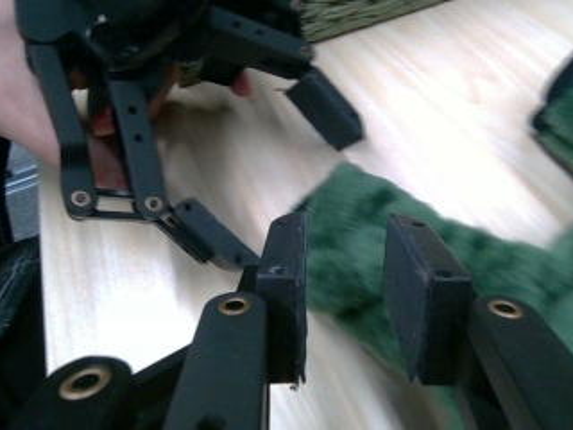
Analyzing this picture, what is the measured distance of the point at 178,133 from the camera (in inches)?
8.98

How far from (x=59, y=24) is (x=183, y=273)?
10.4 centimetres

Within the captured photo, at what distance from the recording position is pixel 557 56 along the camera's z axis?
22.1 centimetres

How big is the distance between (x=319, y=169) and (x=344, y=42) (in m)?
0.11

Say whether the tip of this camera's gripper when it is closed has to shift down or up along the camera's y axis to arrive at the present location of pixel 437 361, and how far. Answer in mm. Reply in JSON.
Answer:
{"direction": "down", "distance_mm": 22}

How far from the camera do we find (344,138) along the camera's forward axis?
0.19 m

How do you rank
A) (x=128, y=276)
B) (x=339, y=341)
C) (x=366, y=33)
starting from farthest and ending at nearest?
(x=366, y=33), (x=128, y=276), (x=339, y=341)

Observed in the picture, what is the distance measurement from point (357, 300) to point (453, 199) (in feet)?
0.28

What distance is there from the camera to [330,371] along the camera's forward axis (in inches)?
5.65

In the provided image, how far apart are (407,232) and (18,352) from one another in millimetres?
241

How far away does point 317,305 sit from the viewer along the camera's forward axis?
14.4 cm

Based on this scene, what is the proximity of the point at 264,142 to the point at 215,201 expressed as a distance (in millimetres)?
44

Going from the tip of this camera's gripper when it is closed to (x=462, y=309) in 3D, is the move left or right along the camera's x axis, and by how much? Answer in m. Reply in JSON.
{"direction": "right", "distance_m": 0.018}

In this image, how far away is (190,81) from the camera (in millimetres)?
246

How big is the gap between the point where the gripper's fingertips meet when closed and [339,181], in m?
0.04

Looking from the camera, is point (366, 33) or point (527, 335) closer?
point (527, 335)

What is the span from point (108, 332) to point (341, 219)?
0.11m

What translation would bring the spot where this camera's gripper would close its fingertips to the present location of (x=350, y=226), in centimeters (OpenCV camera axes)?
(0.7, -0.2, 2.1)

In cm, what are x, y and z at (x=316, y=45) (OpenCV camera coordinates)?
(2.0, -11.2, 25.7)

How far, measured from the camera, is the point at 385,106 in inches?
8.53

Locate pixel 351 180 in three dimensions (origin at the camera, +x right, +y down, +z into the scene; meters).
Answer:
(0.025, -0.013, 0.144)

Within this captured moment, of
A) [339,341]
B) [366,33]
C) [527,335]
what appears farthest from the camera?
[366,33]

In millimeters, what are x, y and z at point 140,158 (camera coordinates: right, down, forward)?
(-51, -20, 138)

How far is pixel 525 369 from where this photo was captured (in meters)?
0.05

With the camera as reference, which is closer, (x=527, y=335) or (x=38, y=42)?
(x=527, y=335)

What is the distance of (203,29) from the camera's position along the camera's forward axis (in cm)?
15.6

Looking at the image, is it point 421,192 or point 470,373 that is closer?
point 470,373
